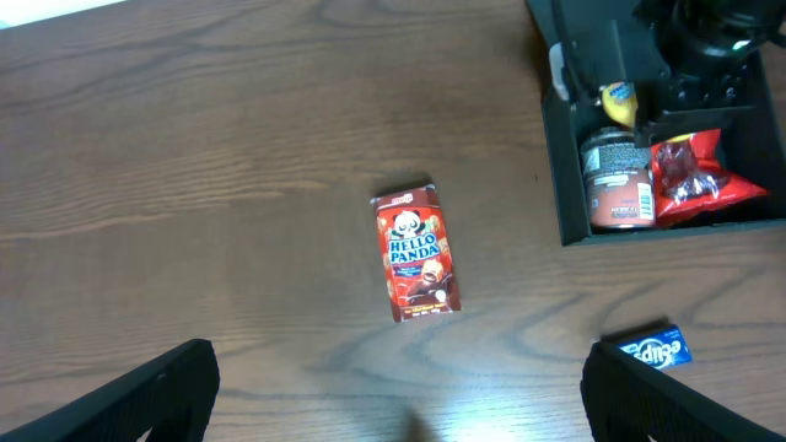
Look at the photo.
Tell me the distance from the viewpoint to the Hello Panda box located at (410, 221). 45.0cm
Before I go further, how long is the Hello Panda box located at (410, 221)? 13.9cm
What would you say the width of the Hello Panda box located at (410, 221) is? 7.7cm
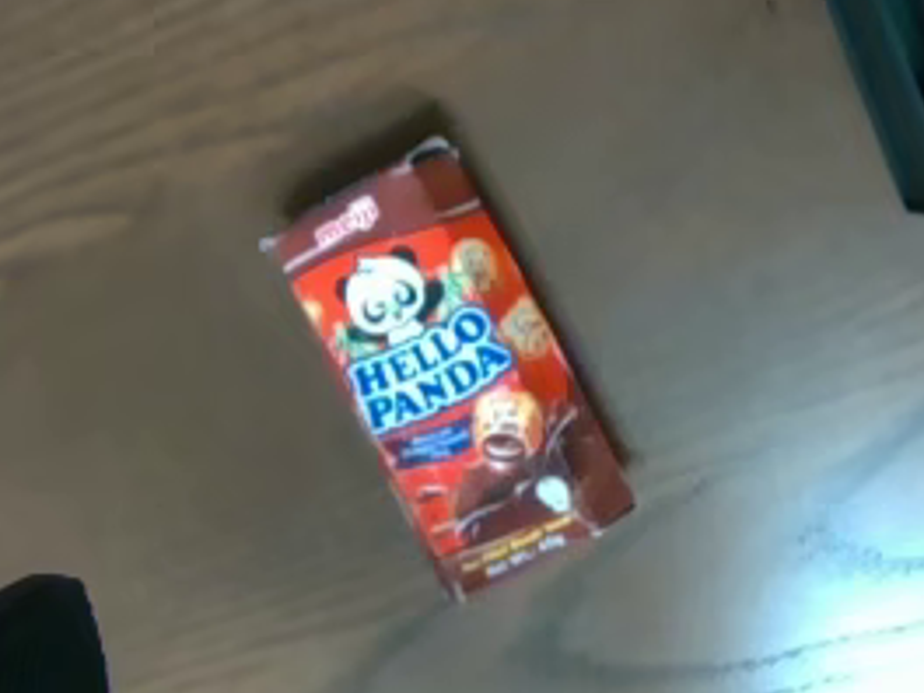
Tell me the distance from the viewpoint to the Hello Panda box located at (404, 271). 38.5cm
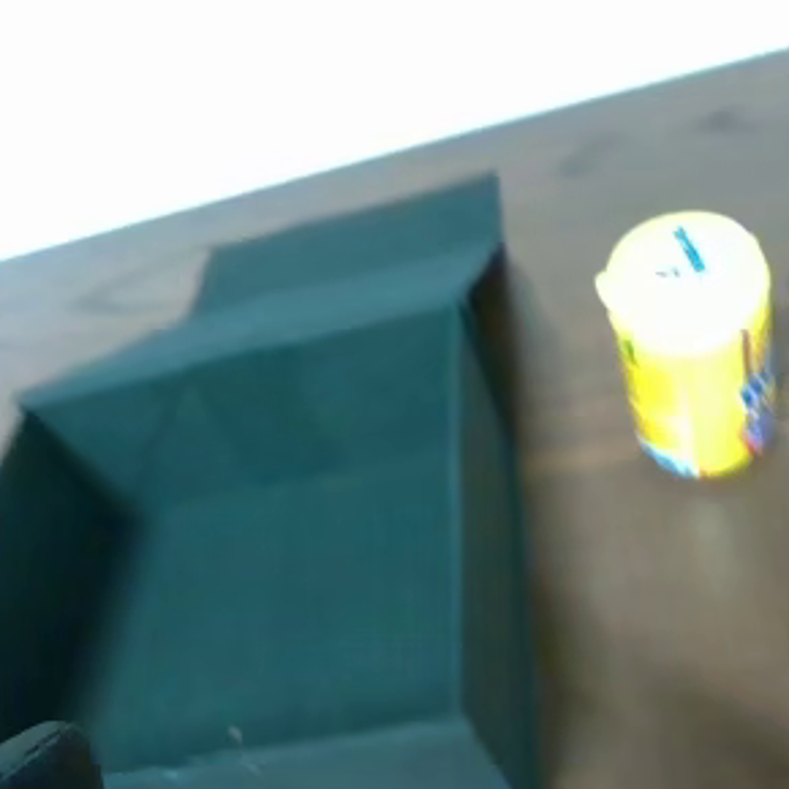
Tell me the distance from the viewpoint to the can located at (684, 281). 29.8cm
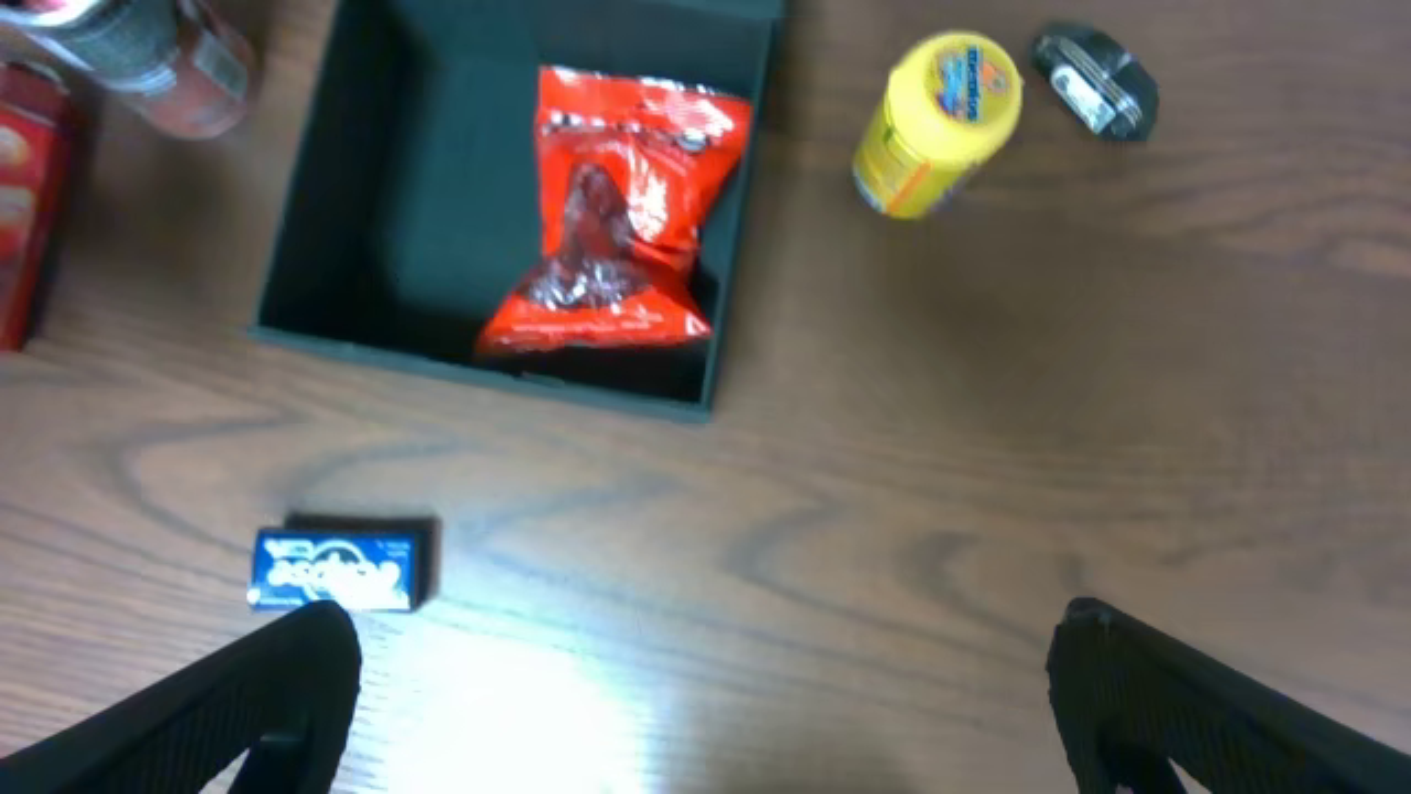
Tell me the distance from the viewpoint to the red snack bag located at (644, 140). 34.8cm
